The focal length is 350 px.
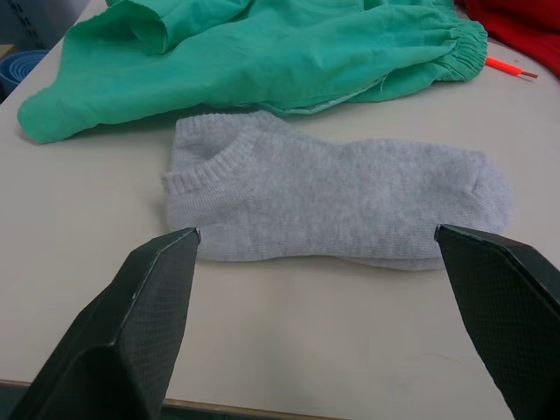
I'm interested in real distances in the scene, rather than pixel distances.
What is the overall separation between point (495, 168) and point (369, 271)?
0.294 feet

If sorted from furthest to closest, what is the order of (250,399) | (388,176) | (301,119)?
(301,119), (388,176), (250,399)

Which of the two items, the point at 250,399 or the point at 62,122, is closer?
the point at 250,399

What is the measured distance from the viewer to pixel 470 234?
0.279 ft

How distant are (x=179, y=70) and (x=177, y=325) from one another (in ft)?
0.66

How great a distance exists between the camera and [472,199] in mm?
160

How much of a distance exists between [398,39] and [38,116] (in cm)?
26.2

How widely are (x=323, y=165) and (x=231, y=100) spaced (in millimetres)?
84

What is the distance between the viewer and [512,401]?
6.7cm

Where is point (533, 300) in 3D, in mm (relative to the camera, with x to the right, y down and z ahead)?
(46, 17, 62)

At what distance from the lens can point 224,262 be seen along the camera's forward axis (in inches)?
6.36

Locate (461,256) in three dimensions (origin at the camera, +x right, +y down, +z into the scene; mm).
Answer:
(46, 12, 87)

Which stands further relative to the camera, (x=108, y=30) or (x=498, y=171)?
(x=108, y=30)

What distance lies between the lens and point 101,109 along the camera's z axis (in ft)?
0.70

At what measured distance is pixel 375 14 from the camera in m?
0.27

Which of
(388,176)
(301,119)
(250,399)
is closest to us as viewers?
(250,399)

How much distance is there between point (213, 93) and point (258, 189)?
82mm

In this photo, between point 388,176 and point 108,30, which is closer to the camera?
point 388,176

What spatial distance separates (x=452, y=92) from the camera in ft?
0.95

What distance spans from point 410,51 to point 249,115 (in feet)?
0.44

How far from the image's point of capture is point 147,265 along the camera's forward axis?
6.8cm

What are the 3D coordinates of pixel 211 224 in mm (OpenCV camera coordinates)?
(-34, 7, 172)

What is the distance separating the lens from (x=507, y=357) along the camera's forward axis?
0.07 meters
